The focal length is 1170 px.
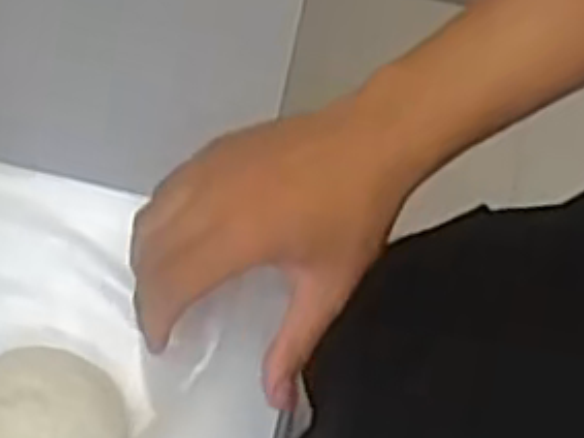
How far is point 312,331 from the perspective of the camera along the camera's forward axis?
58.3 centimetres

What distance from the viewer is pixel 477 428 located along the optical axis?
0.568 m

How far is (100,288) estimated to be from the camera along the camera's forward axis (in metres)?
0.633

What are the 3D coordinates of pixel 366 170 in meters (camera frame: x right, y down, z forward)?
(0.034, -0.023, 0.566)

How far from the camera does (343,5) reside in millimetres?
1562

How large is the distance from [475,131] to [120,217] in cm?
19.8

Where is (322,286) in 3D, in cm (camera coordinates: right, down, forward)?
(1.4, 3.3, 58.0)

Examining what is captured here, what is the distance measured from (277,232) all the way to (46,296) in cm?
14.4

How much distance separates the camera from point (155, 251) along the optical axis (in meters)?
0.582

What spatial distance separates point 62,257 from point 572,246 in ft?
0.862

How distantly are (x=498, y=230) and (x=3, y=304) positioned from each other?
0.268 metres

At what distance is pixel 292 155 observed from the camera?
0.563 metres

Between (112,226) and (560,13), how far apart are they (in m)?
0.257

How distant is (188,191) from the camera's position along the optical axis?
58.6cm

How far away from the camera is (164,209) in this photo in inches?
23.18

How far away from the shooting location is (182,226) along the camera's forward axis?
1.900 ft

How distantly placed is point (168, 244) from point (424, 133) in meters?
0.133

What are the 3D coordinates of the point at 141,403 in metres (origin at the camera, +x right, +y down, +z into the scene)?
(-0.079, 0.098, 0.616)
